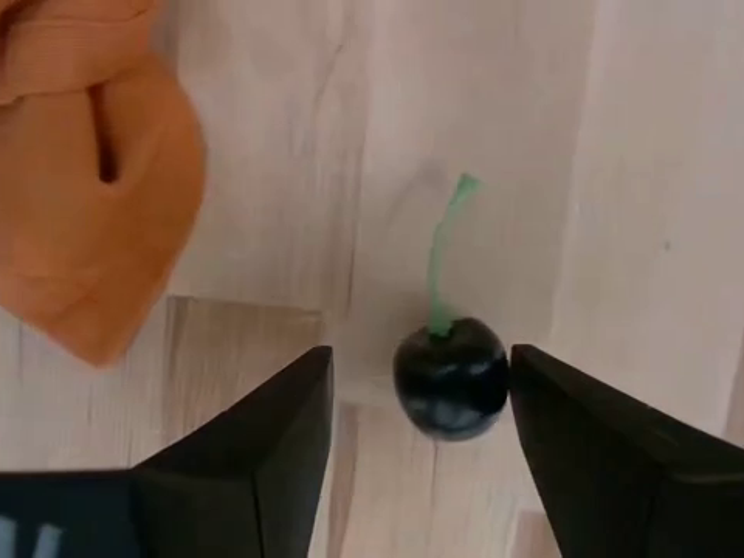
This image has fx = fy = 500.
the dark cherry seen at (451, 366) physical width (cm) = 2.3
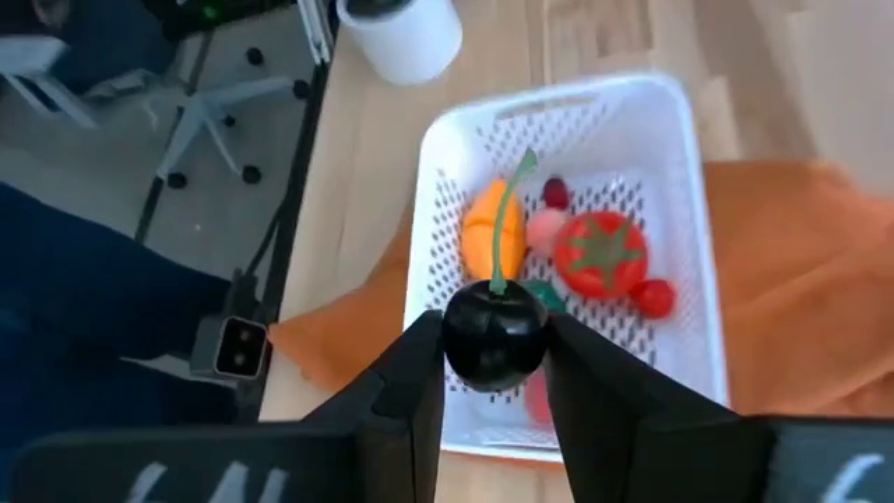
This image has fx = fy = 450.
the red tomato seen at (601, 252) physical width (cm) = 5.2
